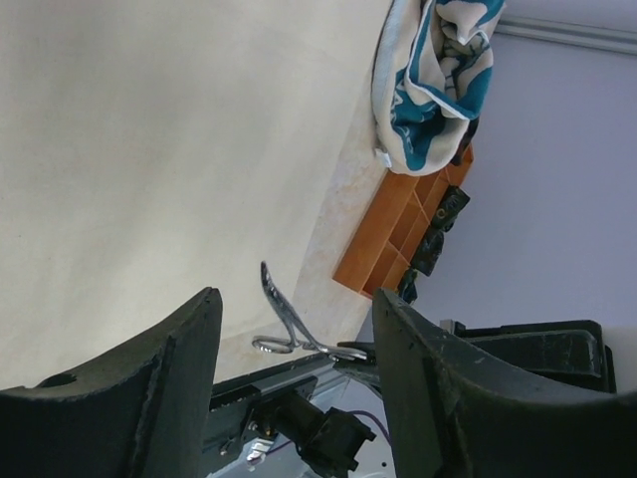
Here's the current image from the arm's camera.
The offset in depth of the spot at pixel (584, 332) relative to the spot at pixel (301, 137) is -0.219 m.
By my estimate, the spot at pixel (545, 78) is 0.838 m from the camera.
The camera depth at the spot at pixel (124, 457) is 0.065 m.
